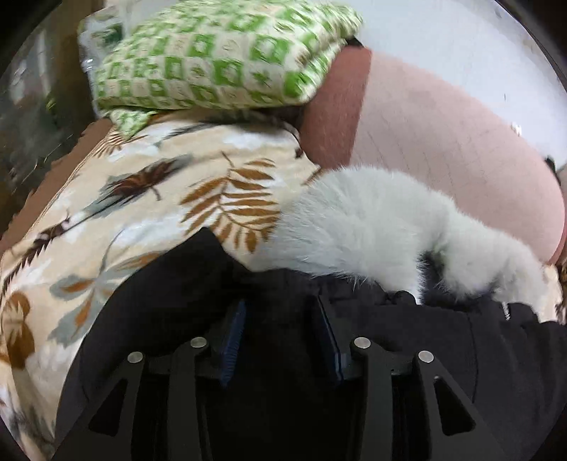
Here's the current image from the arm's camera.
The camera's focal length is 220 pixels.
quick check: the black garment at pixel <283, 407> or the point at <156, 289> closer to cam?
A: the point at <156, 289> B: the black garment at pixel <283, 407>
B

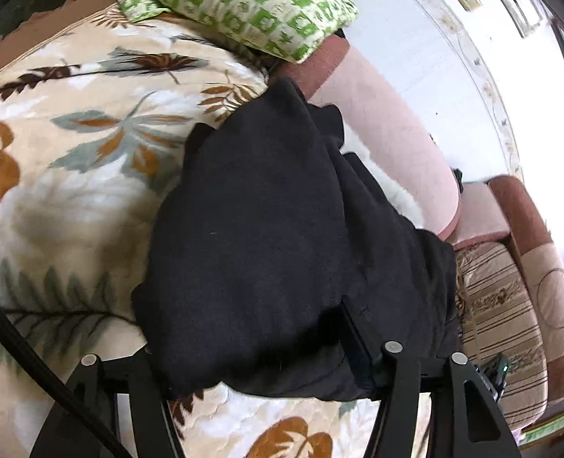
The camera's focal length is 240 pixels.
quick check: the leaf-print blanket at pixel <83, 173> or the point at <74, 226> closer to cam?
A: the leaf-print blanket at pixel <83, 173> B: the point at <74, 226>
B

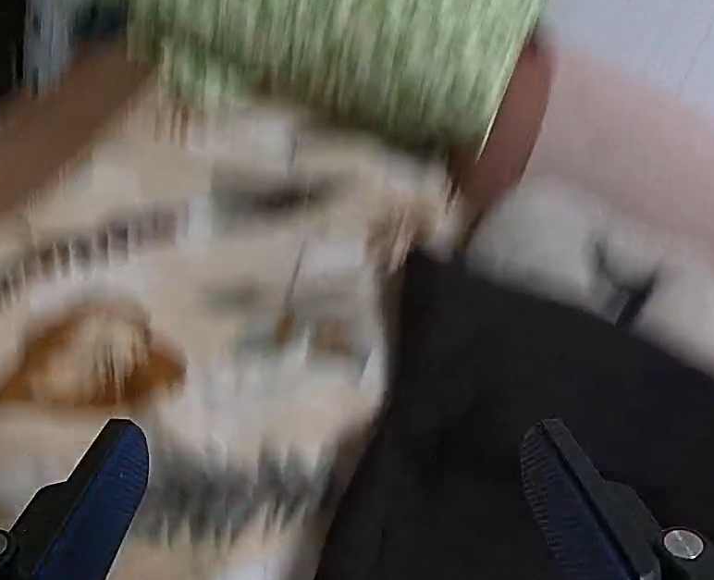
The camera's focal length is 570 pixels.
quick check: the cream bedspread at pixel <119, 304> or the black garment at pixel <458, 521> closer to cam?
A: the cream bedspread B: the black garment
B

